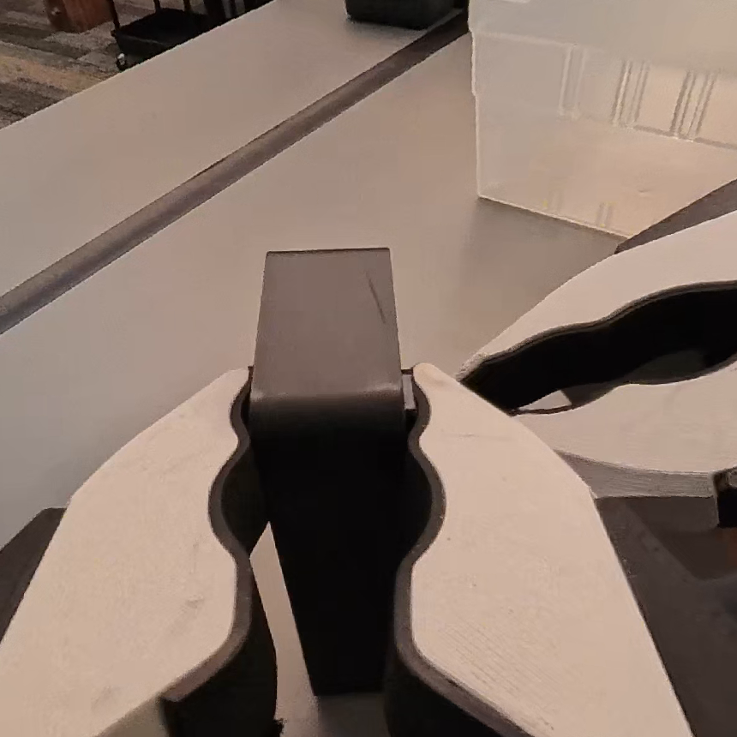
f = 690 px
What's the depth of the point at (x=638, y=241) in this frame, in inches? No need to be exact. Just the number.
6
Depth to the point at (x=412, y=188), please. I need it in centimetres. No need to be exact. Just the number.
36
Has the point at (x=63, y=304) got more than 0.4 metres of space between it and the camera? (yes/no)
No
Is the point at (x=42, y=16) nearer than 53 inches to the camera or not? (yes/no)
No
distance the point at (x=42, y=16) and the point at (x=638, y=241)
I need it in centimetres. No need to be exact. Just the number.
340
